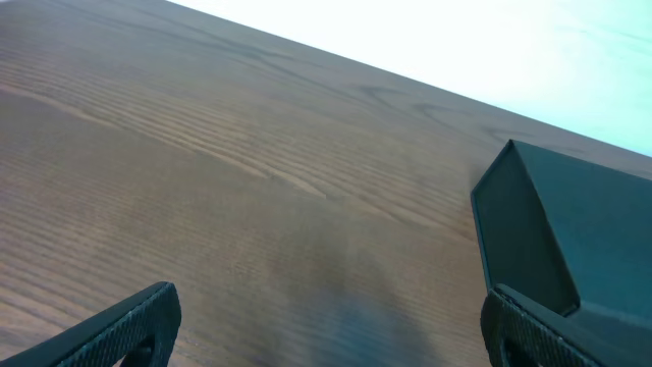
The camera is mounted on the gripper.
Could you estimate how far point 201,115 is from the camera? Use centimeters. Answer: 37.4
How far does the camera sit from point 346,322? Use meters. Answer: 0.239
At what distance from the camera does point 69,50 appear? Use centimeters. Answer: 40.9
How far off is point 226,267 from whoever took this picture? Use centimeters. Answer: 24.9
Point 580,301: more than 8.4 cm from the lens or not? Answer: yep
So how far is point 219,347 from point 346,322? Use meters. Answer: 0.088
